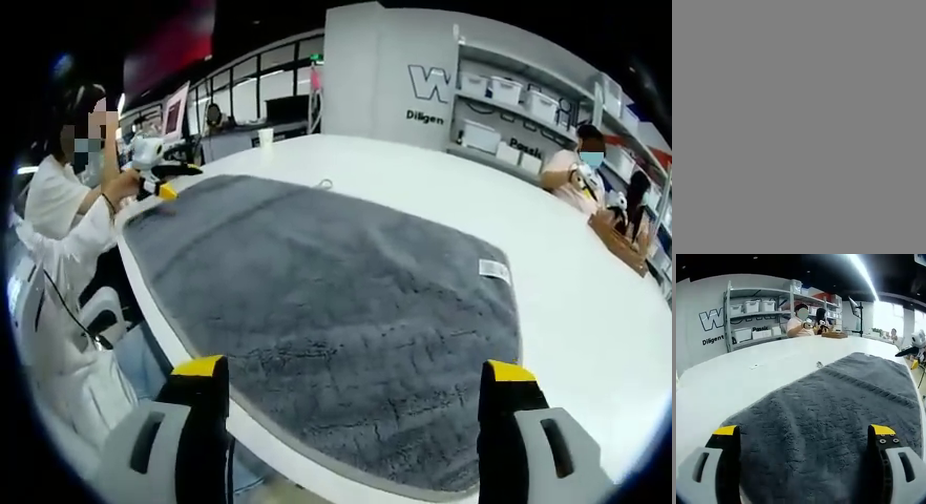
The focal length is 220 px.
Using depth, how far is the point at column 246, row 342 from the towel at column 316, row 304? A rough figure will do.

About 70mm.

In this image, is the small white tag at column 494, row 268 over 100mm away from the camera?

Yes.

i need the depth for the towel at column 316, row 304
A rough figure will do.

About 193mm.

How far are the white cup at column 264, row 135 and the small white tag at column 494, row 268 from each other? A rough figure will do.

About 992mm.

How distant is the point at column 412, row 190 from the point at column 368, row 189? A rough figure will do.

About 98mm.

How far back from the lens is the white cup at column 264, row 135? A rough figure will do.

About 827mm.

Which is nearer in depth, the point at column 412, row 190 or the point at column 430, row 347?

The point at column 430, row 347.

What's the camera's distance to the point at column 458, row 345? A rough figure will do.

About 160mm.

